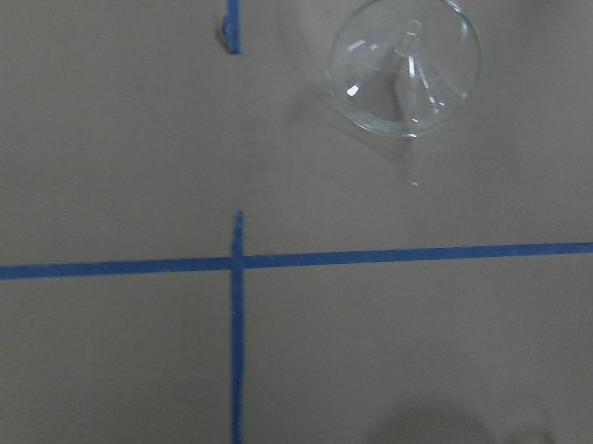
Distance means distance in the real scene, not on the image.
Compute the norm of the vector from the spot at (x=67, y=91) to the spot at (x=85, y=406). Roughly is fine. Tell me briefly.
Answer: Best guess: 23 cm.
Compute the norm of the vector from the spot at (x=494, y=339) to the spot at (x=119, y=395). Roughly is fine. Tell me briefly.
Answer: Best guess: 29 cm.
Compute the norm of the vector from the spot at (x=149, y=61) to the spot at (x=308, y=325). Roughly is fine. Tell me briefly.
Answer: Best guess: 24 cm.
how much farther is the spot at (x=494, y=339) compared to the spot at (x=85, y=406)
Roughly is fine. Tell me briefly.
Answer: Approximately 6 cm.
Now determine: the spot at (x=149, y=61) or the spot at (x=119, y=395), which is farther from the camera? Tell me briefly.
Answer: Looks like the spot at (x=149, y=61).
